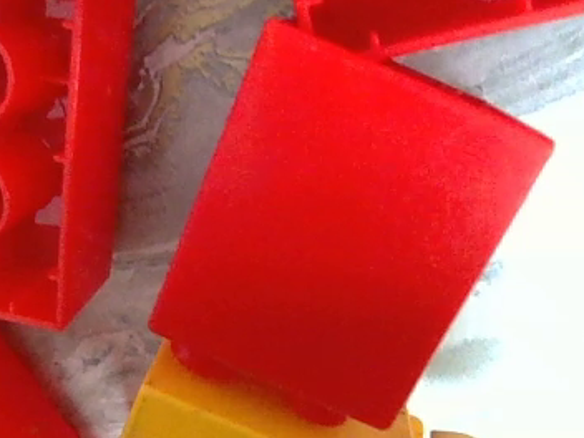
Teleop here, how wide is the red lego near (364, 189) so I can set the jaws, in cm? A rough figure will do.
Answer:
Approximately 3 centimeters.
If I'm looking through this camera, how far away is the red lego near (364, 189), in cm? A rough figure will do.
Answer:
Approximately 7 centimeters.
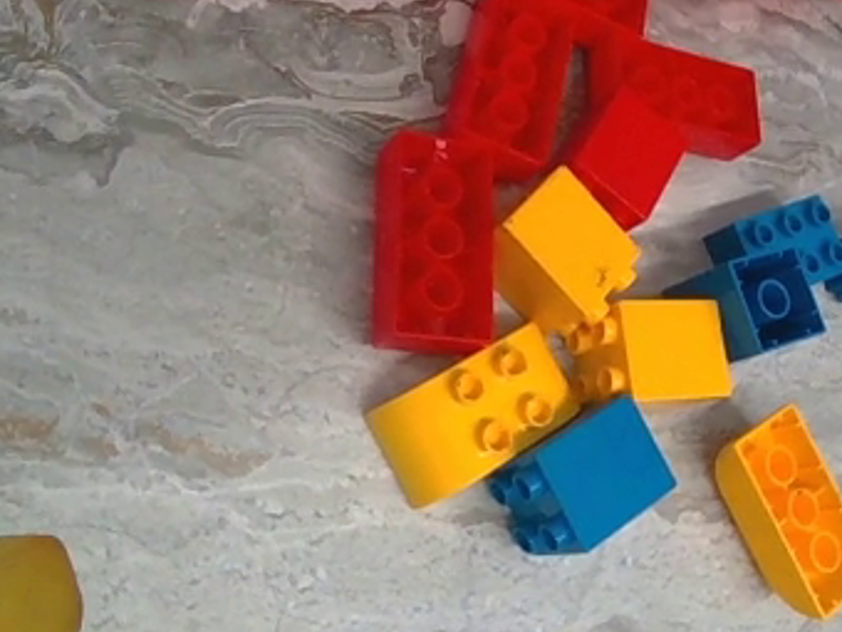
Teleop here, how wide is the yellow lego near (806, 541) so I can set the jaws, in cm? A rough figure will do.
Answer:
Approximately 4 centimeters.
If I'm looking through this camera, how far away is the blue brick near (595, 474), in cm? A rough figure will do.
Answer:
Approximately 28 centimeters.
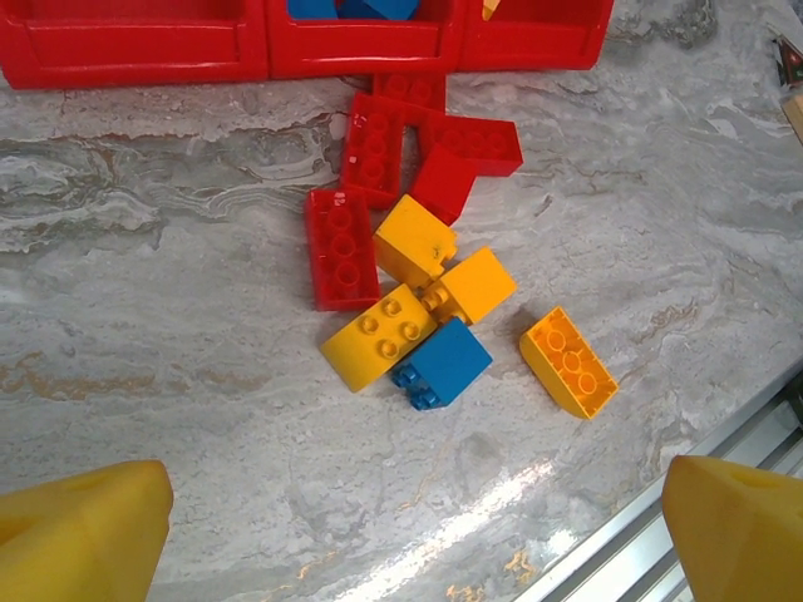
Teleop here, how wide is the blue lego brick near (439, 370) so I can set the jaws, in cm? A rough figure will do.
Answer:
Approximately 3 centimeters.
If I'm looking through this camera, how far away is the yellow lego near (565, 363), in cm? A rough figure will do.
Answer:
Approximately 30 centimeters.
